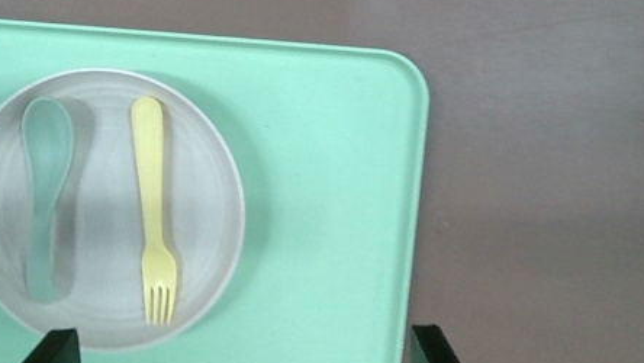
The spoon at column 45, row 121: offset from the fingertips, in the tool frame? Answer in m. Using the gripper's own axes, the move from the fingertips to the spoon at column 45, row 121 is 0.151 meters to the left, 0.041 meters up and 0.229 meters forward.
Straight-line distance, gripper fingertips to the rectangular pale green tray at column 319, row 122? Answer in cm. roughly 24.6 centimeters
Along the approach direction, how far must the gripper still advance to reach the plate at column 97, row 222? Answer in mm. Something like 241 millimeters.
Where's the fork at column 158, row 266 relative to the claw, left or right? Pretty sure it's left.
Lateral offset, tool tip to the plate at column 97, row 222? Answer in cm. From here, 12.1 centimeters to the left.
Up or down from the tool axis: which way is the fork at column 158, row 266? For pointing at the fork at column 158, row 266, the required vertical shift in the gripper's frame is down.
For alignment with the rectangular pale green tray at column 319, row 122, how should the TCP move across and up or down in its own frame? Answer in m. To line the gripper up with the rectangular pale green tray at column 319, row 122 in its own frame, it should move 0.039 meters to the right and 0.038 meters up.
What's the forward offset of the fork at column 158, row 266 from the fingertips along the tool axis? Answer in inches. Looks like 9.2 inches.
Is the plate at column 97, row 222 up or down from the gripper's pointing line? In the end effector's frame, pointing straight at the plate at column 97, row 222 requires the gripper to move down.
